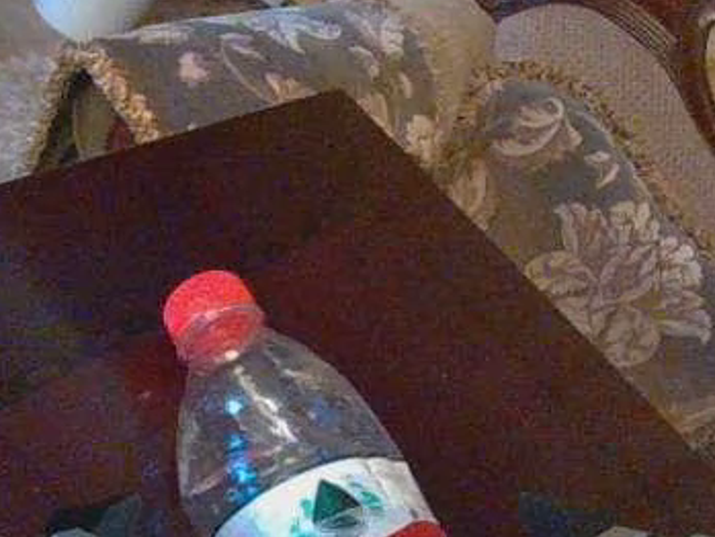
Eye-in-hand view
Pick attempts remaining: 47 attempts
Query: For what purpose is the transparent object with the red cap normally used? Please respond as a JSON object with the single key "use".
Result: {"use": "holding drinking water or another beverage"}
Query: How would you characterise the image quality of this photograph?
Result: Grainy and somewhat soft.
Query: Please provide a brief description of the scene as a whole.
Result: A clear plastic bottle with a red cap and a partly visible label is on a dark, glossy brown tabletop. Beyond the table are floral-patterned furnishings with fringed trim, along with beige upholstery and carved wood. Dark gripper tips are partly visible at the bottom edge of the photograph.
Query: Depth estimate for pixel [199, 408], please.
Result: 0.251 metres
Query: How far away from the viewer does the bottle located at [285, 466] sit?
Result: 0.222 metres
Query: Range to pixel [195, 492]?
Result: 0.236 metres
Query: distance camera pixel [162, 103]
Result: 0.818 metres
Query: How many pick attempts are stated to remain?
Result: There are 47 pick attempts remaining.
